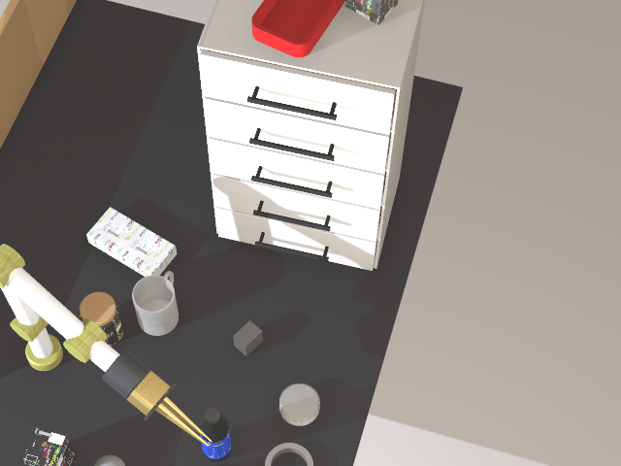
Distance of the surface at [235, 229] from camera < 3.6 m? True or false?
Answer: True.
How far does the block at [247, 338] lie from the point of view of this shot? Report lengths in meters. Digits only.
Answer: 2.59
Relative to the camera, is the surface at [374, 83] nearer than the jar at [103, 315]? True or false?
Answer: True.
If you measured straight from the jar at [103, 315] to the block at [247, 338] with a ruler, what would you get? Report lengths in meters. Digits only.
Answer: 0.31
Compute the depth of the box at [131, 244] in camera coordinates. Report lengths in meters. Digits only.
Answer: 2.71
How much greater is the camera distance to the surface at [607, 192] than to the can at [299, 404]? Report lengths in meters. Digits only.
Answer: 1.37
